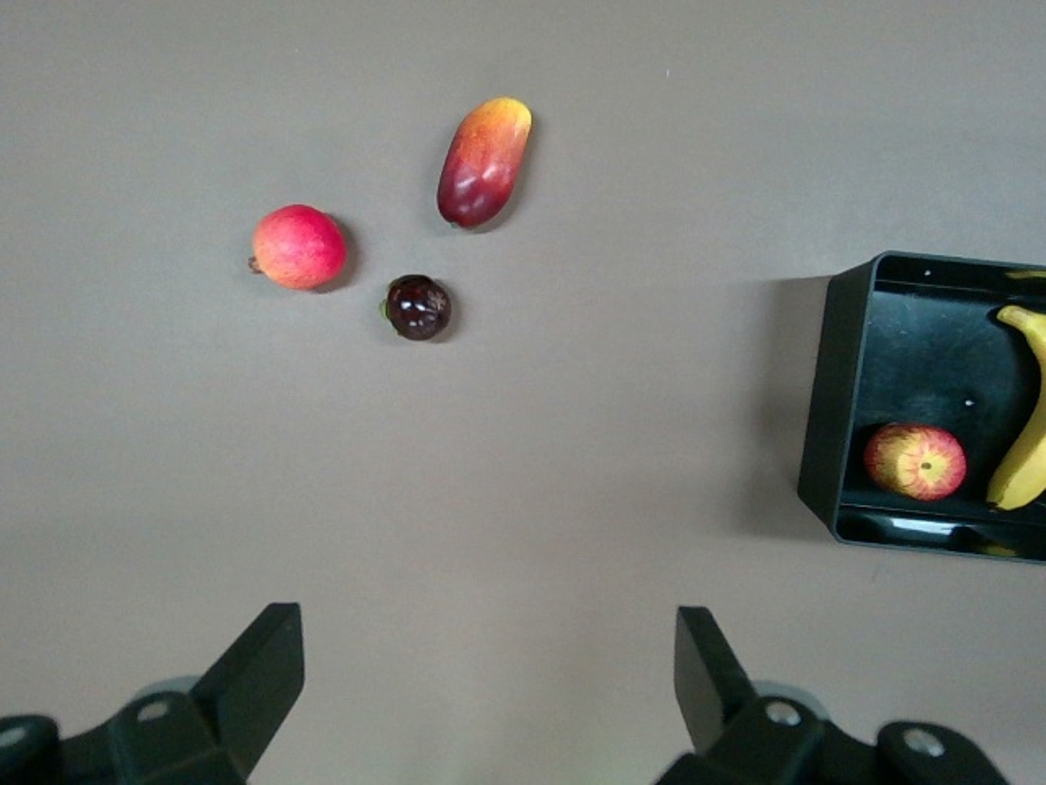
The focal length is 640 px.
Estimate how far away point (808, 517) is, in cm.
62.8
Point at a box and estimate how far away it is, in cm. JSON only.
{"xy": [917, 350], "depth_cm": 60.4}
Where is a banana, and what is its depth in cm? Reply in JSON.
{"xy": [1019, 481], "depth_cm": 57.0}
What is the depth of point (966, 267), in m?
0.51
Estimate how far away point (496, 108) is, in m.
0.55
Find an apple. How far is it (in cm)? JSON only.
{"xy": [912, 458], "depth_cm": 54.9}
